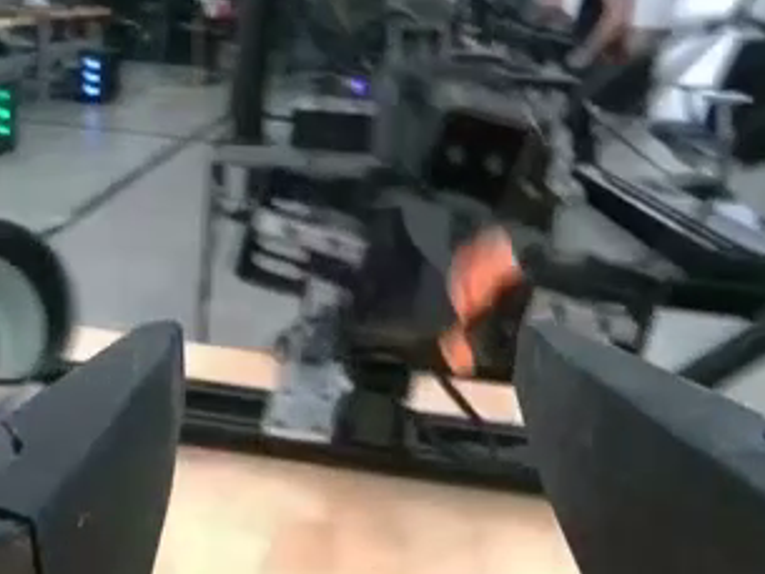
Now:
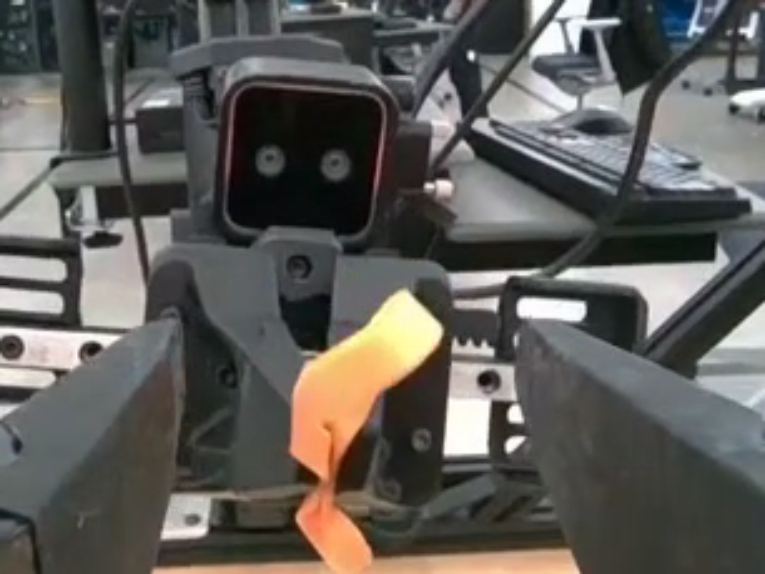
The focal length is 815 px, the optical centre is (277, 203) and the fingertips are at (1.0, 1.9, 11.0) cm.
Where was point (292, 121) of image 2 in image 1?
[472, 133]
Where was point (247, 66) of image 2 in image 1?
[448, 91]
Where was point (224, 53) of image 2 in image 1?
[423, 80]
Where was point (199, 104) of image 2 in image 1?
[410, 103]
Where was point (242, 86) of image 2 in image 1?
[449, 108]
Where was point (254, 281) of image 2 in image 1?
[437, 226]
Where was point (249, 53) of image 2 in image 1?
[447, 80]
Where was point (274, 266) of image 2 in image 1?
[449, 220]
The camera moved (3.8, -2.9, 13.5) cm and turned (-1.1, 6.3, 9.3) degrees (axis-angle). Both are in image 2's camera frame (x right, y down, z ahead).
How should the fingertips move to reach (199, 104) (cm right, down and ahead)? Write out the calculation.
Same point in image 1: (410, 103)
Lens distortion: small
Without the rotation = (410, 103) rotated by (1.1, -6.3, -9.3) degrees = (301, 75)
Disparity in x = 301 - 199 = 102 px
Pixels from centre = 301 - 277 = 24 px
Depth = (focal length × move right - pixels from centre × move ahead) / disparity = (815 × 3.8 - 24 × 13.5) / 102 = (3097 - 324) / 102 = 2773 / 102 = 27.2 cm
Right of the camera = (x - centre x) × depth / focal length = (199 - 277) × 27.2 / 815 = -2.6 cm
Down from the camera = (y - centre y) × depth / focal length = (104 - 203) × 27.2 / 815 = -3.3 cm
Offset = (right, down, depth) - fingertips = (-2.6, -3.3, 27.2) - (1.0, 1.9, 11.0) = (-3.6, -5.2, 16.2) cm
If I closed now, would that point be between the fingertips? no
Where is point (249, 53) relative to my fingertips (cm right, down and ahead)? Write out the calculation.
Same point in image 1: (447, 80)
Lens distortion: small
Without the rotation = (447, 80) rotated by (1.1, -6.3, -9.3) degrees = (333, 48)
Disparity in x = 333 - 249 = 84 px
Pixels from centre = 333 - 277 = 56 px
Depth = (focal length × move right - pixels from centre × move ahead) / disparity = (815 × 3.8 - 56 × 13.5) / 84 = (3097 - 756) / 84 = 2341 / 84 = 27.9 cm
Right of the camera = (x - centre x) × depth / focal length = (249 - 277) × 27.9 / 815 = -1.0 cm
Down from the camera = (y - centre y) × depth / focal length = (53 - 203) × 27.9 / 815 = -5.1 cm
Offset = (right, down, depth) - fingertips = (-1.0, -5.1, 27.9) - (1.0, 1.9, 11.0) = (-2.0, -7.0, 16.9) cm
If I closed now, would that point be between the fingertips? no
